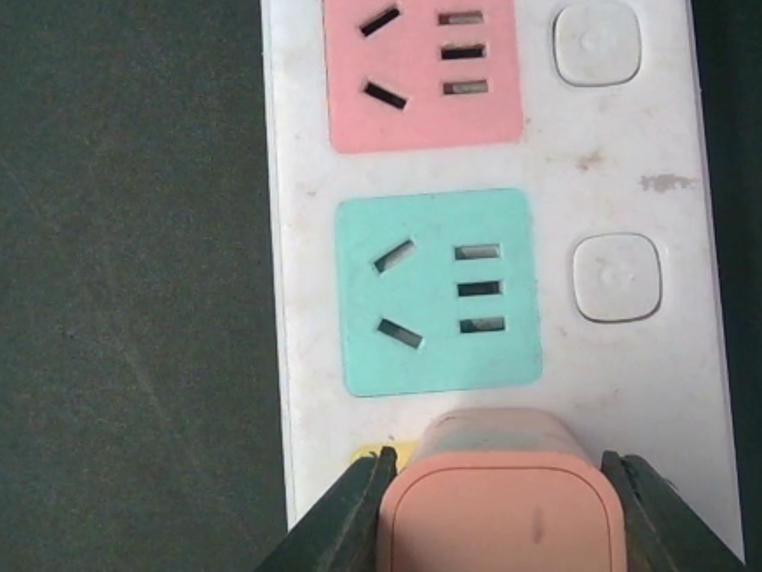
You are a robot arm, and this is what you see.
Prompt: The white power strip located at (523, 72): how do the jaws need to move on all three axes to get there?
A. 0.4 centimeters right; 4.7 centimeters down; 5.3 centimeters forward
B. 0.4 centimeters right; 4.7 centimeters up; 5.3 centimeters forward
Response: B. 0.4 centimeters right; 4.7 centimeters up; 5.3 centimeters forward

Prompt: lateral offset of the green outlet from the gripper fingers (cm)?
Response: 1.1 centimeters left

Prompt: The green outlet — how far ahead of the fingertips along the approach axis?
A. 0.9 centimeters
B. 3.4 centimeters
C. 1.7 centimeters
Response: B. 3.4 centimeters

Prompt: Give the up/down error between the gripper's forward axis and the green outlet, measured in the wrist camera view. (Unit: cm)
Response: 1.5 centimeters up

